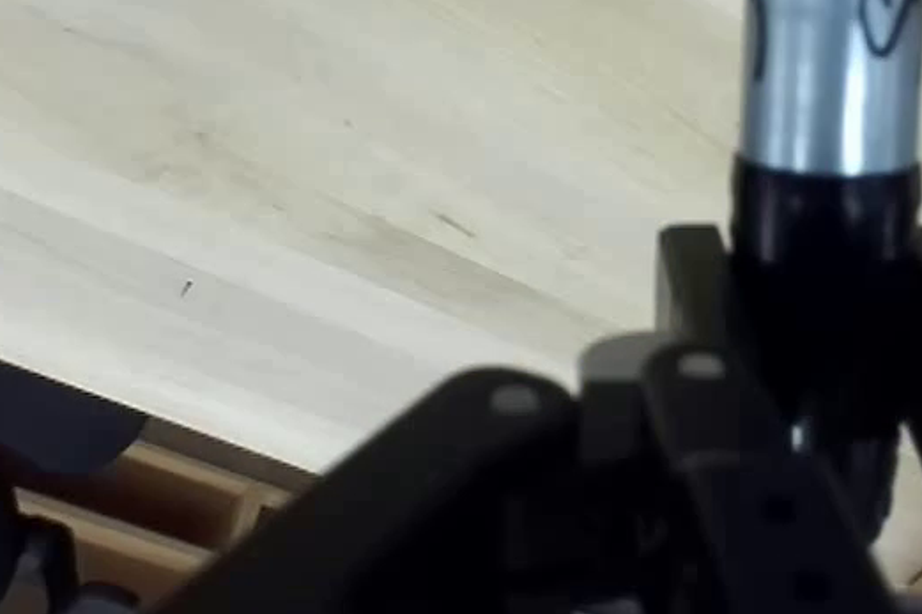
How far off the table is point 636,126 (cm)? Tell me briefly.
It's 0.0 centimeters up.

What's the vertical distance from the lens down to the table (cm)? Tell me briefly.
It's 27.1 centimeters up.

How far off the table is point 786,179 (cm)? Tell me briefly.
Its height is 17.7 centimeters.

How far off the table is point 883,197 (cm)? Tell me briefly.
It's 17.7 centimeters up.

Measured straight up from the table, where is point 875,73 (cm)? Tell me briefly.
It's 16.9 centimeters up.

